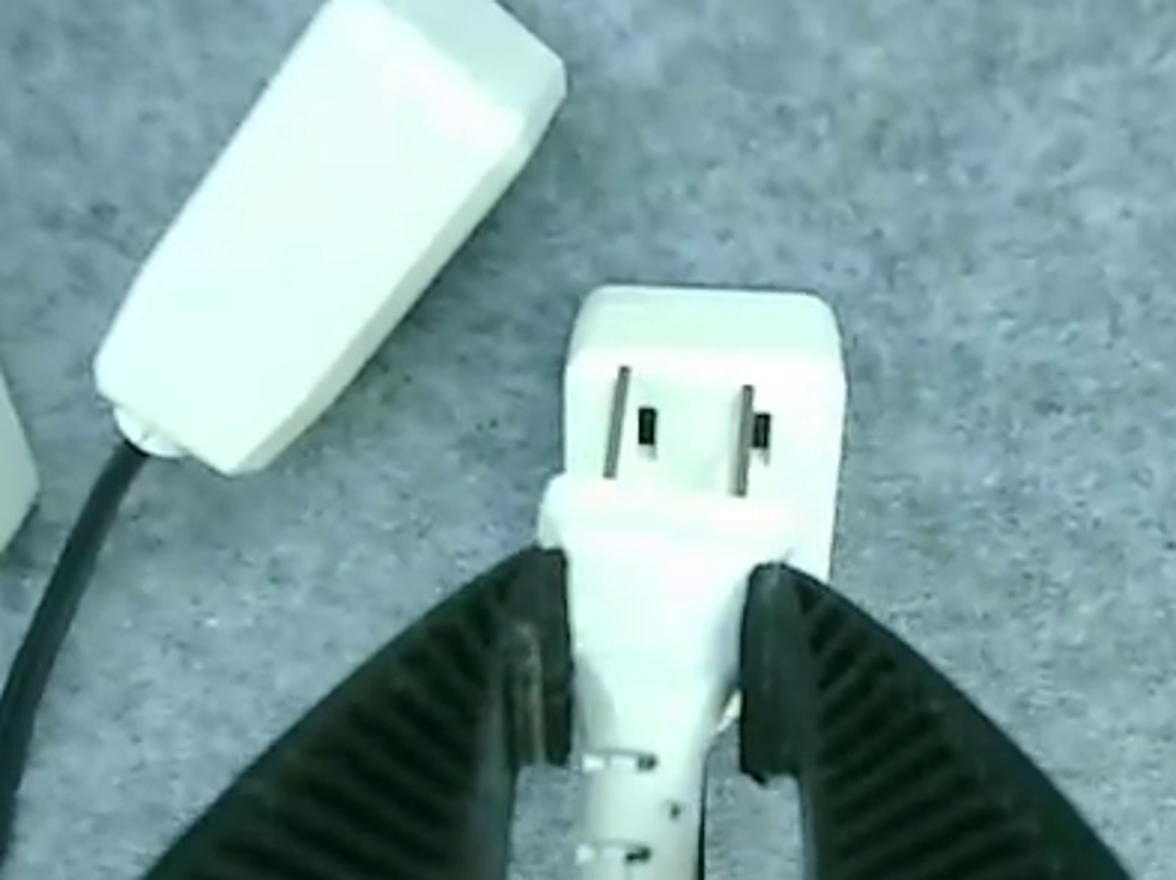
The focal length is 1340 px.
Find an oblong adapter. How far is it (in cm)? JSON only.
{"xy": [326, 216], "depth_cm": 12.0}
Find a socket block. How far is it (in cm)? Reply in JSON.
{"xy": [705, 359], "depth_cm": 14.1}
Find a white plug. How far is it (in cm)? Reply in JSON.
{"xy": [646, 702], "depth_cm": 13.0}
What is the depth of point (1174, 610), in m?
0.175
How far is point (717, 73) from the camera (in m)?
0.142
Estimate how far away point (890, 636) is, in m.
0.117
